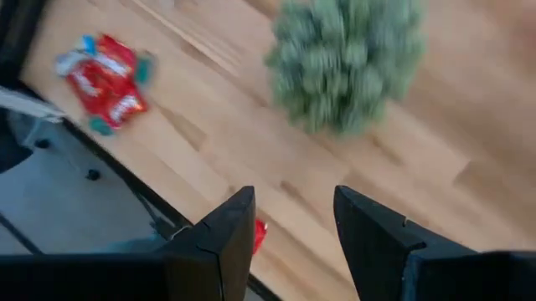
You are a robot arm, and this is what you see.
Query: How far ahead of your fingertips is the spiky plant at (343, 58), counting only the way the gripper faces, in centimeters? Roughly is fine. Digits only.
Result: 13
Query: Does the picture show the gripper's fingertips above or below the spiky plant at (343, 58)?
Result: below
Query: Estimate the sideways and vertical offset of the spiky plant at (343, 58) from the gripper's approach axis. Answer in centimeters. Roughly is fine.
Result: right: 5 / up: 5
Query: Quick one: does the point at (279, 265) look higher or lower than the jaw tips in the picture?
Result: lower
